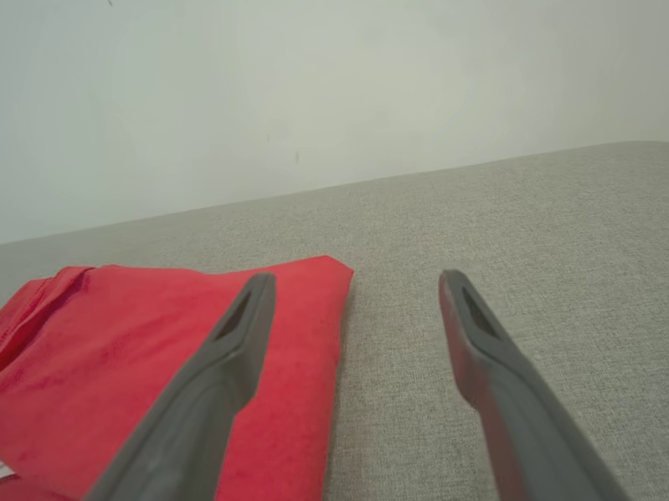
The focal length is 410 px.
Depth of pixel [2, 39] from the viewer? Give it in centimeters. 61.0
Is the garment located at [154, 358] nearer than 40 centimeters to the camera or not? yes
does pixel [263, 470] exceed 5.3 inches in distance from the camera yes
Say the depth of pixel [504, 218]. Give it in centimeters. 32.1
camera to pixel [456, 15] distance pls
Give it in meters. 0.533
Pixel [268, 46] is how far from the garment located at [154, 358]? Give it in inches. 19.2
